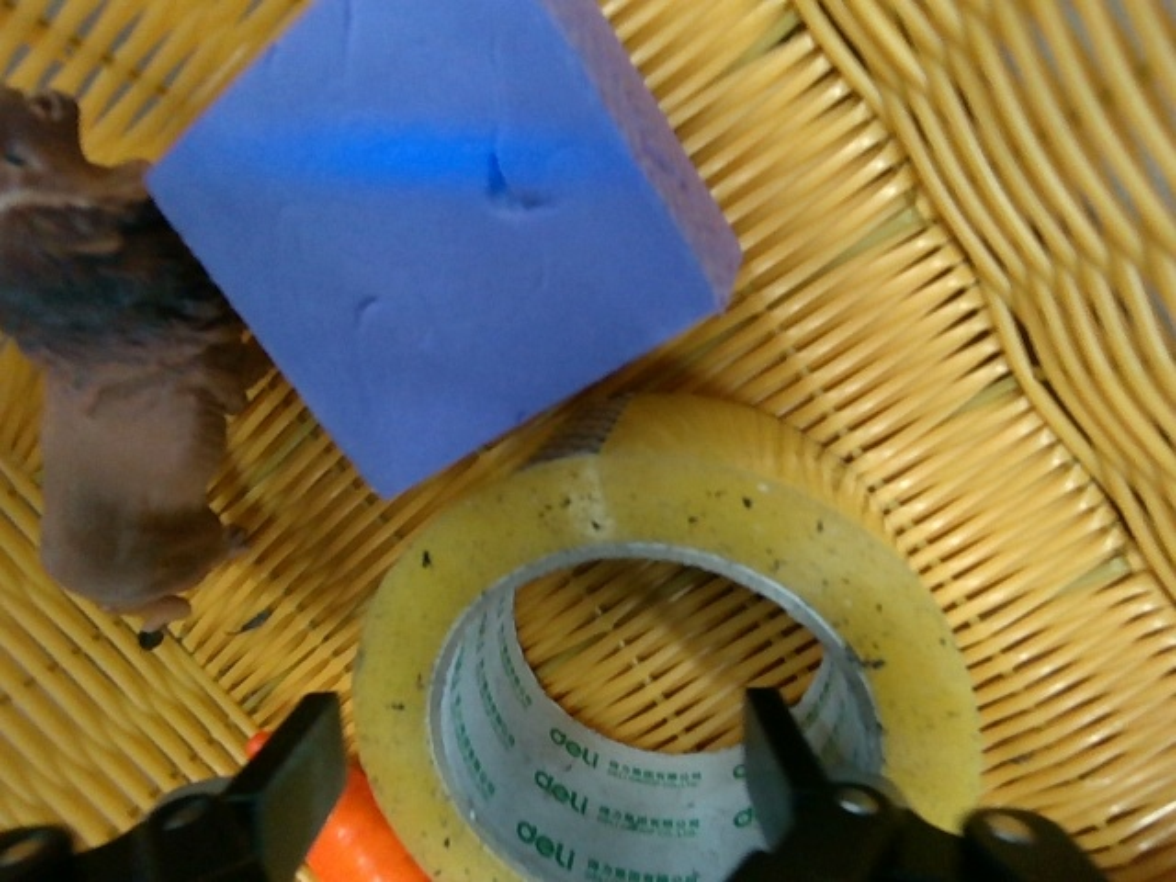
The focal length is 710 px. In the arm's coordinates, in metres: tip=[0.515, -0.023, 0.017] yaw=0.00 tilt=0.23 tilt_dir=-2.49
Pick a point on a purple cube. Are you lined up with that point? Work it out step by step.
Purple cube: at (441, 221)
Where the gripper would land: (554, 680)
Offset right in the image ≈ 0.001 m
Offset up in the image ≈ 0.104 m
Image right, in the arm's axes = (cos(yaw), sin(yaw)) = (cos(0.00), sin(0.00)) = (1.000, 0.000)
Image up, in the arm's axes = (-sin(yaw), cos(yaw)) = (0.000, 1.000)
Move = offset right · image right + offset up · image up = 0.001 · (1.000, 0.000) + 0.104 · (0.000, 1.000) = (0.001, 0.104) m
Goal = tip + move = (0.515, -0.023) + (0.001, 0.104) = (0.516, 0.081) m
Length of the move = √(0.001² + 0.104²) = 0.104 m
Lined up (within 0.02 m)? 0.104 ≥ 0.02, so no
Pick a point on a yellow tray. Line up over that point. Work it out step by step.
Yellow tray: at (1029, 221)
Where the gripper would land: (554, 680)
Offset right in the image ≈ 0.088 m
Offset up in the image ≈ 0.105 m
Image right, in the arm's axes = (cos(yaw), sin(yaw)) = (cos(0.00), sin(0.00)) = (1.000, 0.000)
Image up, in the arm's axes = (-sin(yaw), cos(yaw)) = (0.000, 1.000)
Move = offset right · image right + offset up · image up = 0.088 · (1.000, 0.000) + 0.105 · (0.000, 1.000) = (0.088, 0.105) m
Goal = tip + move = (0.515, -0.023) + (0.088, 0.105) = (0.603, 0.082) m
Length of the move = √(0.088² + 0.105²) = 0.137 m
Already lined up (within 0.02 m)? 0.137 ≥ 0.02, so no
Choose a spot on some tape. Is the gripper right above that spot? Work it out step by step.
Tape: at (634, 524)
Where the gripper would land: (554, 680)
Offset right in the image ≈ 0.024 m
Offset up in the image ≈ 0.060 m
Image right, in the arm's axes = (cos(yaw), sin(yaw)) = (cos(0.00), sin(0.00)) = (1.000, 0.000)
Image up, in the arm's axes = (-sin(yaw), cos(yaw)) = (0.000, 1.000)
Move = offset right · image right + offset up · image up = 0.024 · (1.000, 0.000) + 0.060 · (0.000, 1.000) = (0.024, 0.060) m
Goal = tip + move = (0.515, -0.023) + (0.024, 0.060) = (0.539, 0.037) m
Length of the move = √(0.024² + 0.060²) = 0.065 m
Lined up (within 0.02 m)? 0.065 ≥ 0.02, so no
